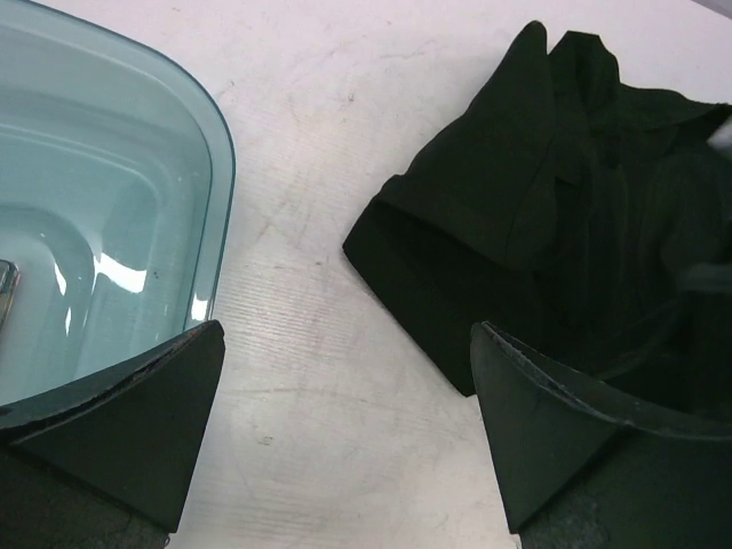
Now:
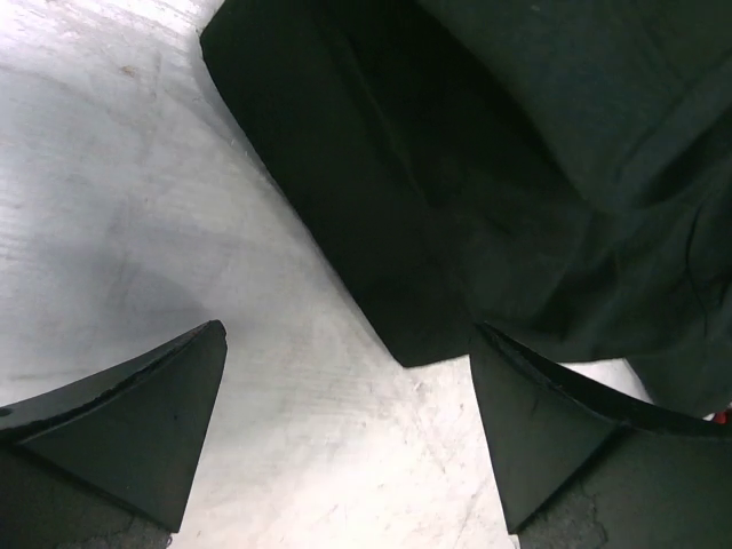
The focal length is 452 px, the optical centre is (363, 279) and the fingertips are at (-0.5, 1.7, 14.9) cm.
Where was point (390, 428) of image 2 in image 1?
[470, 449]
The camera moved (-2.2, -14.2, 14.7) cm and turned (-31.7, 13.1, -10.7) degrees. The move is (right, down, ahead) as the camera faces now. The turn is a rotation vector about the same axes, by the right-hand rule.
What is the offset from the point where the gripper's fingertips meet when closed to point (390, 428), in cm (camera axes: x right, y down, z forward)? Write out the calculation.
Same point in image 1: (470, 449)
Lens distortion: small
With the camera's turn undone = (470, 449) rotated by (31.7, -13.1, 10.7) degrees = (352, 196)
Shift in y = 196 - 428 = -232 px
Pixels from centre = 196 - 279 = -83 px
Depth = (focal length * move down - pixels from centre * move ahead) / shift = (452 * (-14.2) - (-83) * 14.7) / (-232) = (-6418.4 - (-1220.1)) / (-232) = -5198.3 / (-232) = 22.4 cm
Right of the camera = (x - centre x) * depth / focal length = (390 - 363) * 22.4 / 452 = 1.3 cm
Down from the camera = (y - centre y) * depth / focal length = (428 - 279) * 22.4 / 452 = 7.4 cm
From the fingertips = (right, down, depth) - fingertips = (1.3, 7.4, 22.4) - (-0.5, 1.7, 14.9) = (1.8, 5.7, 7.5) cm
Between the fingers? no
